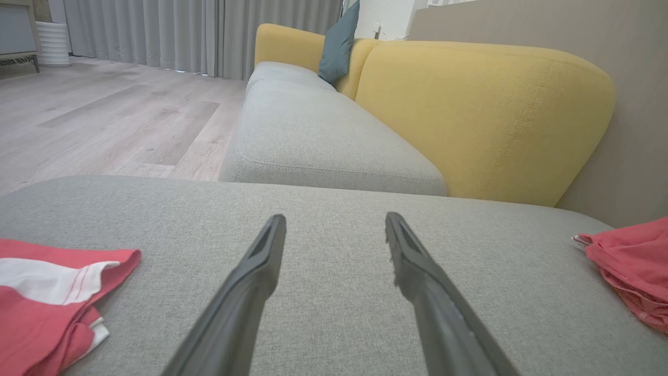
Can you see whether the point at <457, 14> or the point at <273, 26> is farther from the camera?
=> My answer is the point at <273, 26>.
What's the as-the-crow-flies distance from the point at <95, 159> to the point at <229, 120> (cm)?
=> 89.2 cm or so.
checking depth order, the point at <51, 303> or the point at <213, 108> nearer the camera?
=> The point at <51, 303> is nearer the lens.
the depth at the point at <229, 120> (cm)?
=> Looks like 177.4 cm.
